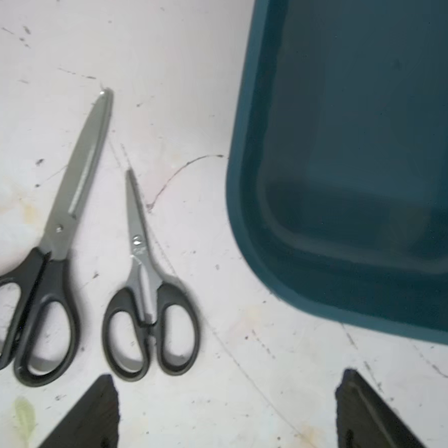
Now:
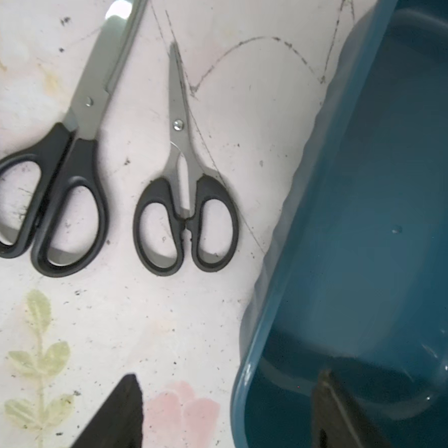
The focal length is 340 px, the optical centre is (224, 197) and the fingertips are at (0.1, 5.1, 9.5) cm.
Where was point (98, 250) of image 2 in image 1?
[71, 359]
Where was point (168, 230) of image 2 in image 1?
[134, 336]
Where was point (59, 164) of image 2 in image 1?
[35, 283]
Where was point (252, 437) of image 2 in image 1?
out of view
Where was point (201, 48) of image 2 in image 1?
[153, 171]
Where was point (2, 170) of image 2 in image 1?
out of view
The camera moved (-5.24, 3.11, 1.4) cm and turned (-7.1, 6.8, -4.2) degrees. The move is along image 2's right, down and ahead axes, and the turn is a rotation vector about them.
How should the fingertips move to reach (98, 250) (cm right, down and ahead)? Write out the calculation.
Match in image 1: (71, 359)
Lens distortion: small
With the camera's turn undone = (71, 359) rotated by (7.1, -6.8, 4.2) degrees = (18, 305)
Parallax in x = 18 − 98 = -80 px
Pixels from centre = 18 − 224 = -206 px
Depth = (focal length × move right − pixels from centre × move ahead) / parallax = (340 × (-5.24) − (-206) × 1.4) / (-80) = (-1781.6 − (-288.4)) / (-80) = -1493.2 / (-80) = 18.7 cm
Right of the camera ≈ -6.9 cm
Down from the camera ≈ 2.7 cm
From the fingertips = (right, down, depth) − fingertips = (-6.9, 2.7, 18.7) − (0.1, 5.1, 9.5) = (-7.0, -2.4, 9.2) cm
Between the fingers? no
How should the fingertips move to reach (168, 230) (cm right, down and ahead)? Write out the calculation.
Match in image 1: (134, 336)
Lens distortion: small
With the camera's turn undone = (134, 336) rotated by (7.1, -6.8, 4.2) degrees = (85, 285)
Parallax in x = 85 − 168 = -83 px
Pixels from centre = 85 − 224 = -139 px
Depth = (focal length × move right − pixels from centre × move ahead) / parallax = (340 × (-5.24) − (-139) × 1.4) / (-83) = (-1781.6 − (-194.6)) / (-83) = -1587 / (-83) = 19.1 cm
Right of the camera = (x − centre x) × depth / focal length = (168 − 224) × 19.1 / 340 = -3.1 cm
Down from the camera = (y − centre y) × depth / focal length = (230 − 197) × 19.1 / 340 = 1.9 cm
From the fingertips = (right, down, depth) − fingertips = (-3.1, 1.9, 19.1) − (0.1, 5.1, 9.5) = (-3.2, -3.2, 9.6) cm
Between the fingers? no
